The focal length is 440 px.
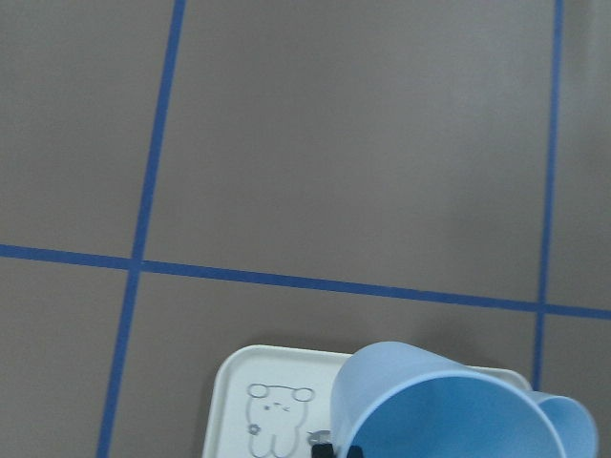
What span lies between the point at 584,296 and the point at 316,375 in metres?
0.298

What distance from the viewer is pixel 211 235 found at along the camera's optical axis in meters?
0.403

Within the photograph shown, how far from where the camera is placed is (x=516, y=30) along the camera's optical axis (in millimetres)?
484

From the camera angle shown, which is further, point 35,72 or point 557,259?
point 557,259

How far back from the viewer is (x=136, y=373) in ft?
1.246

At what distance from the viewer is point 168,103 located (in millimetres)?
408

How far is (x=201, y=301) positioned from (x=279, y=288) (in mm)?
70

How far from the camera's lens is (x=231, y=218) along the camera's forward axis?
0.408 metres

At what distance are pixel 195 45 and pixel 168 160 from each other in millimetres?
114

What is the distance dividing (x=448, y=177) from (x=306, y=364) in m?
0.232

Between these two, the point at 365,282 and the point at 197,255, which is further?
the point at 365,282

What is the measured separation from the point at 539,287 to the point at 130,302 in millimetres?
401

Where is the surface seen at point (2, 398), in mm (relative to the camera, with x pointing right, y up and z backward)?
(-247, -136, -359)

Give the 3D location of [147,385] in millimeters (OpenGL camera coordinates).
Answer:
(-136, -132, -380)

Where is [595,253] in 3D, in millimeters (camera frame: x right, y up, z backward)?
(310, -23, -475)

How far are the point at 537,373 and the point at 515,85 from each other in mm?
303

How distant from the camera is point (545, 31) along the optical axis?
0.491 metres

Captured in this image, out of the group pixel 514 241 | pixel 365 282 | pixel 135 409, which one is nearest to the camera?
pixel 135 409

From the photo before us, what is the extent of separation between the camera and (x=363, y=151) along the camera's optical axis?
43.8 cm

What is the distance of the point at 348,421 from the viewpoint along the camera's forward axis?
186 mm

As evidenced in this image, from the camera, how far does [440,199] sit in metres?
0.448

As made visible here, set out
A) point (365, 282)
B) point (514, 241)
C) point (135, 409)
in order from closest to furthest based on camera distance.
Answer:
point (135, 409) < point (365, 282) < point (514, 241)

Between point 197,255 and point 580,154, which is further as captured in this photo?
point 580,154
